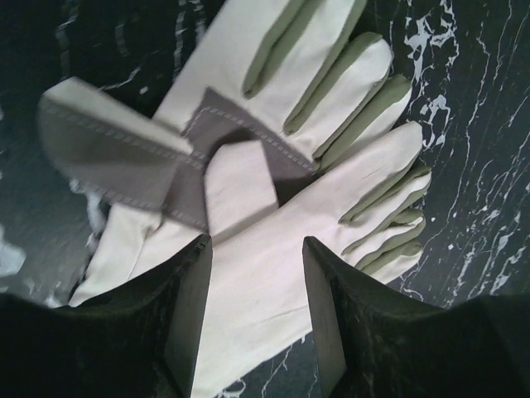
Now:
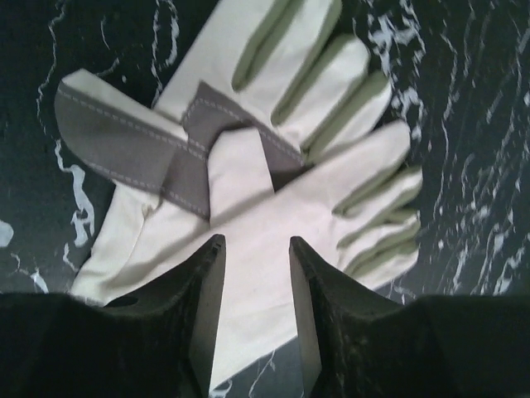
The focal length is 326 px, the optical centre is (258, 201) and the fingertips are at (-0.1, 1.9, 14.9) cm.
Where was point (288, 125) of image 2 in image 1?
[301, 133]
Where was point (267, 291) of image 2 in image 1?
[269, 301]
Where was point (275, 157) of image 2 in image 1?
[286, 167]
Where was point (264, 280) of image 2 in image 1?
[267, 291]
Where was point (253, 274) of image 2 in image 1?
[257, 287]
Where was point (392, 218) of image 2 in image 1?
[398, 220]
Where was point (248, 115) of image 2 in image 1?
[258, 124]
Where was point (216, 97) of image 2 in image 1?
[224, 104]
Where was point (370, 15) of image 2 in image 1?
[409, 17]
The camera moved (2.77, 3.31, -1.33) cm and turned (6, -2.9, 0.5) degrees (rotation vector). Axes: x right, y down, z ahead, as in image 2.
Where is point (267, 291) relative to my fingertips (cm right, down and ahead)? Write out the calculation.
Same point in image 1: (269, 301)
Lens distortion: small
With the camera's turn undone = (269, 301) rotated by (-6, 2.9, -0.5) degrees = (287, 340)
Parallax in y = 340 - 291 = 49 px
Pixels from centre = 340 - 201 = 139 px
Depth = (focal length · move down - pixels from centre · move ahead) / parallax = (326 · 3.31 - 139 · (-1.33)) / 49 = (1079.06 - (-184.87)) / 49 = 1263.93 / 49 = 25.8 cm
Right of the camera = (x - centre x) · depth / focal length = (267 - 258) · 25.8 / 326 = 0.7 cm
Down from the camera = (y - centre y) · depth / focal length = (291 - 201) · 25.8 / 326 = 7.1 cm
From the fingertips = (right, down, depth) - fingertips = (0.7, 7.1, 25.8) - (-0.1, 1.9, 14.9) = (0.8, 5.2, 10.9) cm
Between the fingers? no
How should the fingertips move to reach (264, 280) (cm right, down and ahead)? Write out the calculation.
Same point in image 1: (267, 291)
Lens distortion: small
With the camera's turn undone = (267, 291) rotated by (-6, 2.9, -0.5) degrees = (285, 329)
Parallax in y = 329 - 280 = 49 px
Pixels from centre = 329 - 201 = 128 px
Depth = (focal length · move down - pixels from centre · move ahead) / parallax = (326 · 3.31 - 128 · (-1.33)) / 49 = (1079.06 - (-170.24)) / 49 = 1249.3 / 49 = 25.5 cm
Right of the camera = (x - centre x) · depth / focal length = (264 - 258) · 25.5 / 326 = 0.5 cm
Down from the camera = (y - centre y) · depth / focal length = (280 - 201) · 25.5 / 326 = 6.2 cm
From the fingertips = (right, down, depth) - fingertips = (0.5, 6.2, 25.5) - (-0.1, 1.9, 14.9) = (0.6, 4.3, 10.6) cm
Between the fingers? no
